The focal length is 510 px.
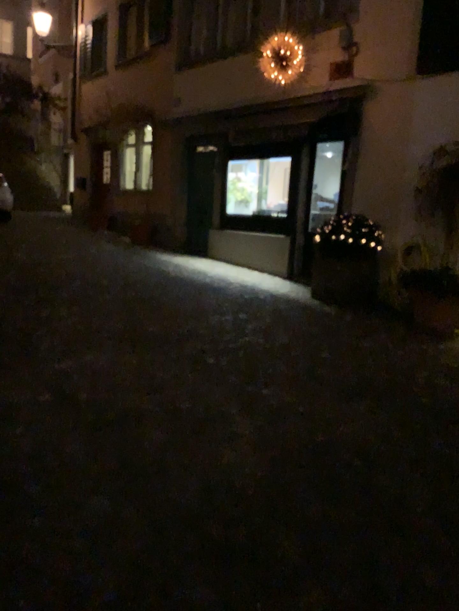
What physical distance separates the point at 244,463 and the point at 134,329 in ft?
7.72

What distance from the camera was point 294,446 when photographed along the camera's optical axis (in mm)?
2840

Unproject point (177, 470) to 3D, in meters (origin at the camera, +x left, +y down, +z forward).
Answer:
(0.25, 0.84, 2.52)

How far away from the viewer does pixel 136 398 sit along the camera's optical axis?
329 centimetres

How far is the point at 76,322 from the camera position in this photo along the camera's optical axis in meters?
4.77

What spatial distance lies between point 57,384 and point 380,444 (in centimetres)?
208

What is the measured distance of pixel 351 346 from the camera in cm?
480

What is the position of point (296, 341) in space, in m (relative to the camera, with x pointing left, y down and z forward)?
(-0.64, 0.40, 4.81)

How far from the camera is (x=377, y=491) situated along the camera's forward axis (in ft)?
7.97

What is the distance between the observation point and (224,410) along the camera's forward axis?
10.6ft

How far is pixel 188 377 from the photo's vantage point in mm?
3727

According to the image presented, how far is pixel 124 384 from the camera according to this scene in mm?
3496

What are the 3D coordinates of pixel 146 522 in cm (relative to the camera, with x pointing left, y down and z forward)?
(34, 92, 212)

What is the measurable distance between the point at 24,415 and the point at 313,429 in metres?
1.67

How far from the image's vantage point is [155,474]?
2.47 m
